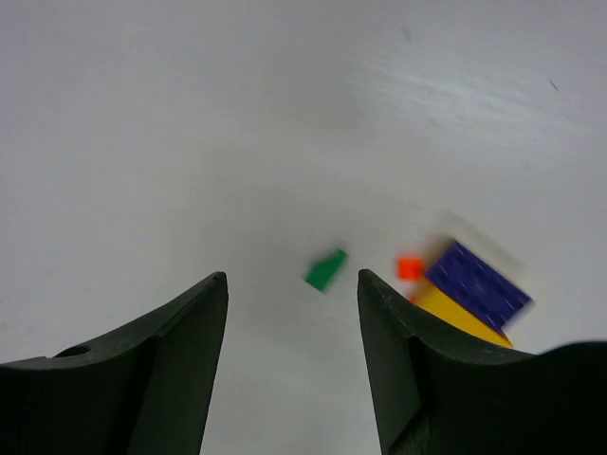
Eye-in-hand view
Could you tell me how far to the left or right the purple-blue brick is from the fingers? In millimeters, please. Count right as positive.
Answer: 106
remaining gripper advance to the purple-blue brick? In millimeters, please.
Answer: 52
